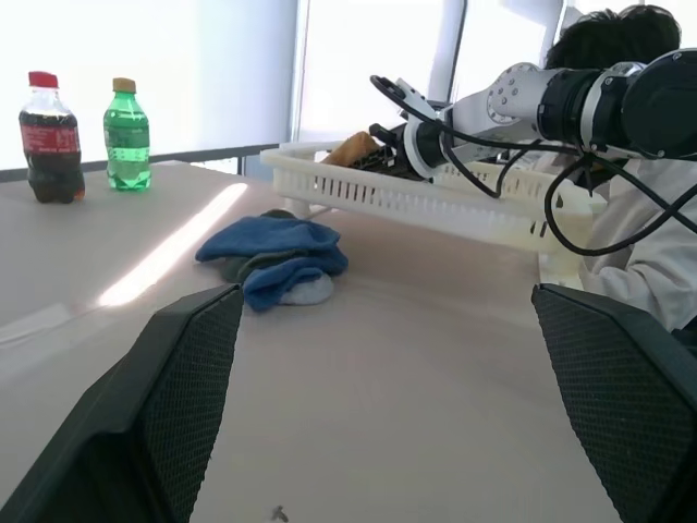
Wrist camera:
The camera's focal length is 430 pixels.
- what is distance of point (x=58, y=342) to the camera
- About 12 in.
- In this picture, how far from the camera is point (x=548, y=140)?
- About 15 in.
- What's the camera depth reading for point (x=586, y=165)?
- About 14 in.
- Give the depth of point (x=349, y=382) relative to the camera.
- About 11 in.
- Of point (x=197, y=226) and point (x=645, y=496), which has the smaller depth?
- Point (x=645, y=496).
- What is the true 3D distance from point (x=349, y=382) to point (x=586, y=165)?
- About 11 in.
